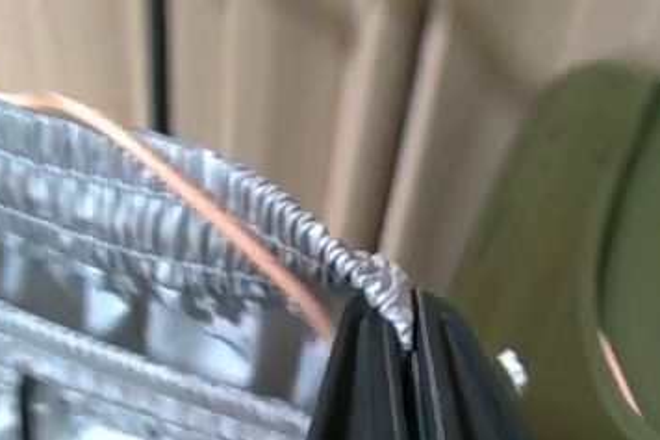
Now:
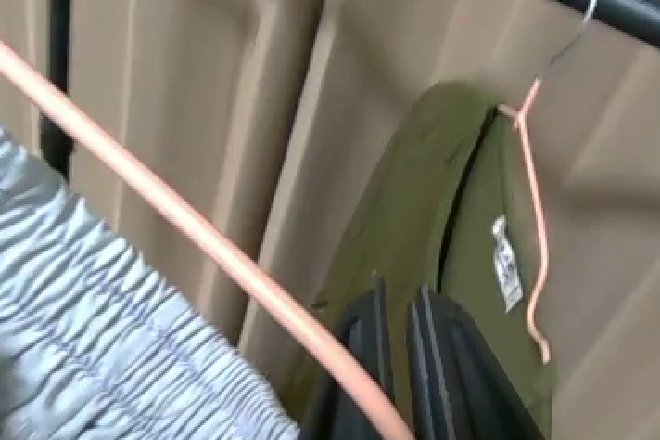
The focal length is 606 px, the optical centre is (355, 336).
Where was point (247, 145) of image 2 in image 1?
[355, 162]
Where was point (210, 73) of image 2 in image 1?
[312, 89]
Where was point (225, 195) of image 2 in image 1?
[334, 217]
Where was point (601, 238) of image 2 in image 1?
out of view
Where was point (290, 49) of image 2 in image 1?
[396, 51]
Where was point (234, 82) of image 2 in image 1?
[338, 95]
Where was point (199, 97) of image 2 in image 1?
[302, 116]
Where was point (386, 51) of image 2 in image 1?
[506, 38]
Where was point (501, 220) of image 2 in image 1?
out of view
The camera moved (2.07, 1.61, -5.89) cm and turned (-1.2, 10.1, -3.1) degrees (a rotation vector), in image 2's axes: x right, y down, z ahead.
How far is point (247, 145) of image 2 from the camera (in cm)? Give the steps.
Same point in image 1: (355, 162)
Lens distortion: small
With the camera's turn undone = (355, 162) rotated by (1.2, -10.1, 3.1) degrees = (257, 143)
Parallax in x = 257 - 247 = 10 px
Pixels from centre = 257 - 355 = -98 px
Depth = (focal length * move right - pixels from centre * move ahead) / parallax = (606 * 2.07 - (-98) * (-5.89)) / 10 = (1254.42 - 577.22) / 10 = 677.2 / 10 = 67.7 cm
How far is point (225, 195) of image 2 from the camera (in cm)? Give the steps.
Same point in image 1: (334, 217)
Lens distortion: small
With the camera's turn undone = (334, 217) rotated by (1.2, -10.1, 3.1) degrees = (232, 197)
Parallax in x = 232 - 225 = 7 px, too small to triangulate
Estimated depth ≈ 71.5 cm
